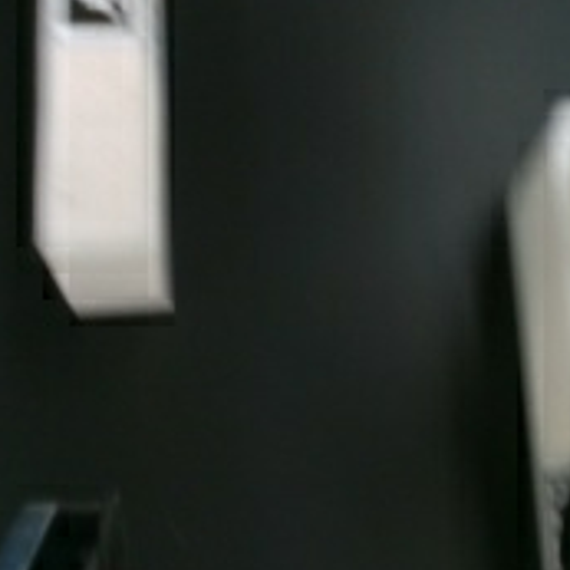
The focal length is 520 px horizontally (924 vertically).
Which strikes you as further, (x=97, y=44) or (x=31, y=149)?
(x=31, y=149)

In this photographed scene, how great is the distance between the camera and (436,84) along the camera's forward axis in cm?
20.8

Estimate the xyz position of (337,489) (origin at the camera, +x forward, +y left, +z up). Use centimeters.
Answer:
(17.4, -1.8, -3.8)

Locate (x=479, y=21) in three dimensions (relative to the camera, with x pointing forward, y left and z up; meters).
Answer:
(0.216, -0.082, 0.063)

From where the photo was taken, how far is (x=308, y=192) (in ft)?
0.636

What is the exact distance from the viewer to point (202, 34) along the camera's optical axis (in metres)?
0.202

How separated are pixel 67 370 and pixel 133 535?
0.038 metres

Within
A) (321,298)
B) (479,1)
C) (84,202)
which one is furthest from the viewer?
(479,1)

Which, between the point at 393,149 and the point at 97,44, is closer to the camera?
the point at 97,44

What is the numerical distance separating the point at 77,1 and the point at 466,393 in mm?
149

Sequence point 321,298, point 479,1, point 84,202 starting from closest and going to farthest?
point 84,202 < point 321,298 < point 479,1

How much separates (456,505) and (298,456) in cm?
5.5

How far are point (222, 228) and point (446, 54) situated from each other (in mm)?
101

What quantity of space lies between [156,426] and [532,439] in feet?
0.429

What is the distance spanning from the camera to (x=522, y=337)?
0.191 m

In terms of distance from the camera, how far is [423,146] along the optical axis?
0.202 m

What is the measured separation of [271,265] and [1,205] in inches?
3.62

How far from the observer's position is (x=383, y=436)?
0.587 feet

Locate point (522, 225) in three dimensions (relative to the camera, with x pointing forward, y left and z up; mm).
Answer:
(193, -90, 13)

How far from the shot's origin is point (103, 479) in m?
0.167

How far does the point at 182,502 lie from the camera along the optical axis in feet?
0.552

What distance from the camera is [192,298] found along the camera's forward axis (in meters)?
0.182

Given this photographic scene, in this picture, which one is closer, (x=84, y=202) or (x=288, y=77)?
(x=84, y=202)
